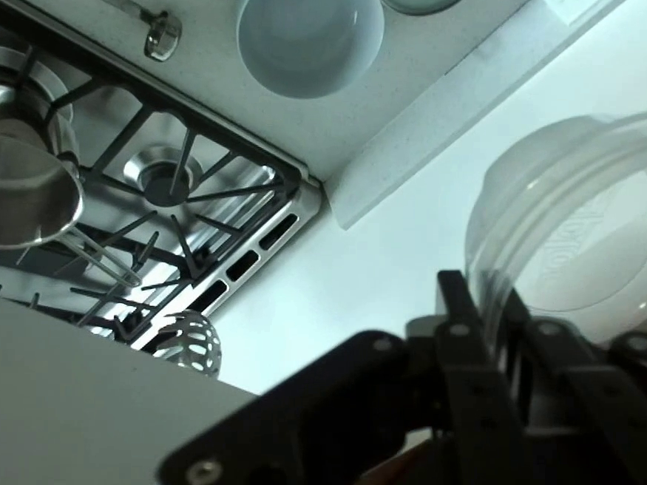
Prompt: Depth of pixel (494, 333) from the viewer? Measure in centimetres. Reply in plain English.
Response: The z-distance from the camera to pixel (494, 333) is 14.5 cm.

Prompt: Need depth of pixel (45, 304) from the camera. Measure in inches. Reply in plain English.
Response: From the lens, pixel (45, 304) is about 38.4 in away.

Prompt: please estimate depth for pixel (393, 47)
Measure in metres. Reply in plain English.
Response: From the viewpoint of this photo, pixel (393, 47) is 0.769 m away.

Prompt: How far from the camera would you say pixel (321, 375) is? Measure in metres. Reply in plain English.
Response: The distance between the lens and pixel (321, 375) is 0.109 m.

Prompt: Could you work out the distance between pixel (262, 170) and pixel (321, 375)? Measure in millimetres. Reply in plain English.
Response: Measured point to point, pixel (262, 170) and pixel (321, 375) are 791 mm apart.

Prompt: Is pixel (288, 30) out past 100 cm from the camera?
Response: No.

